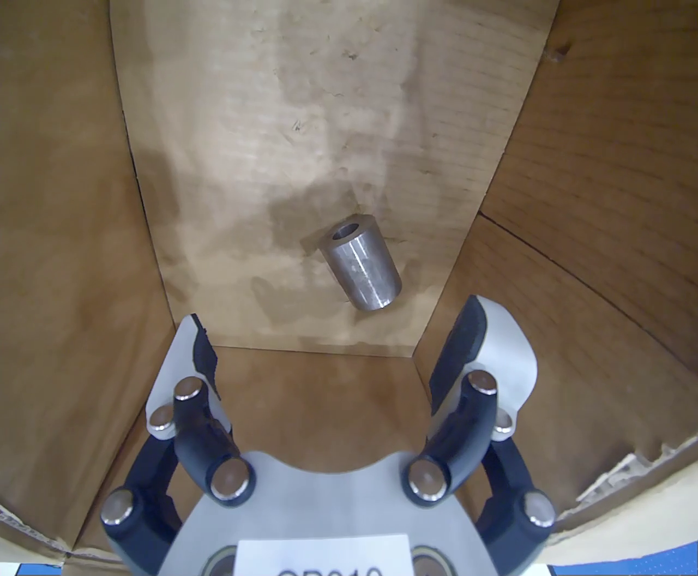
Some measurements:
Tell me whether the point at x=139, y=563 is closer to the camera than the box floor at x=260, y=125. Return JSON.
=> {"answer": true}
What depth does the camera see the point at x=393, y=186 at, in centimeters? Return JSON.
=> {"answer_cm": 17.2}
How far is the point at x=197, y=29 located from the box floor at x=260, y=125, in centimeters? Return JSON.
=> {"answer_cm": 5.2}
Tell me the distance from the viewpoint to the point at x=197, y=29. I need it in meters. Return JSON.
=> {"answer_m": 0.119}
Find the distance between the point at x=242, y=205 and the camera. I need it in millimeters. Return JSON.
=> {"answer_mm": 170}
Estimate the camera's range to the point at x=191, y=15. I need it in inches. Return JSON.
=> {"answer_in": 4.5}
